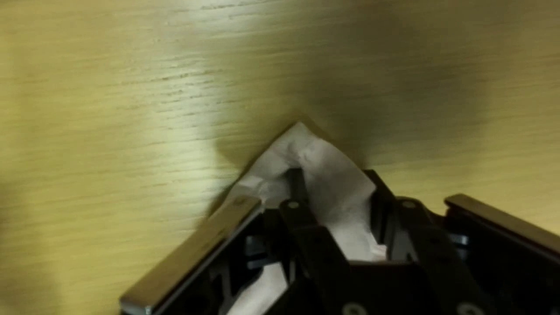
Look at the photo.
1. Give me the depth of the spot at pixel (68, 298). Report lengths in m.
0.185m, roughly.
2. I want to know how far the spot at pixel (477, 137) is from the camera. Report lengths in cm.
The camera is 17.9cm from the spot at pixel (477, 137).
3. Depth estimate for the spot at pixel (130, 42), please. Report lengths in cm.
Roughly 14.9cm.
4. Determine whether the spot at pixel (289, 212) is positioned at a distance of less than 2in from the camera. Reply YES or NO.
NO.
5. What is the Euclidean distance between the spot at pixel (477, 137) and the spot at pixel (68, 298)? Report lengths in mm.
About 250mm, straight-line.
